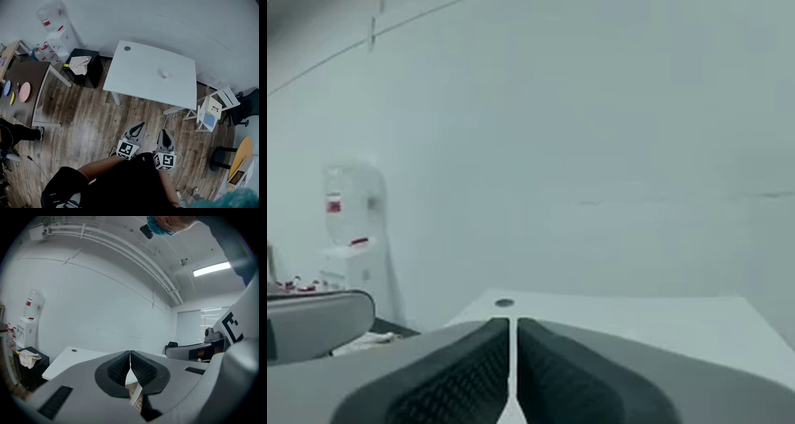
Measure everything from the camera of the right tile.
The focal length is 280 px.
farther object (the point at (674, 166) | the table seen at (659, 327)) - the point at (674, 166)
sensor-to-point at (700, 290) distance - 40.8 inches
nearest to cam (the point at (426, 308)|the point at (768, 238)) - the point at (768, 238)
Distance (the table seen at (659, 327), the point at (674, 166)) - 23.4 inches
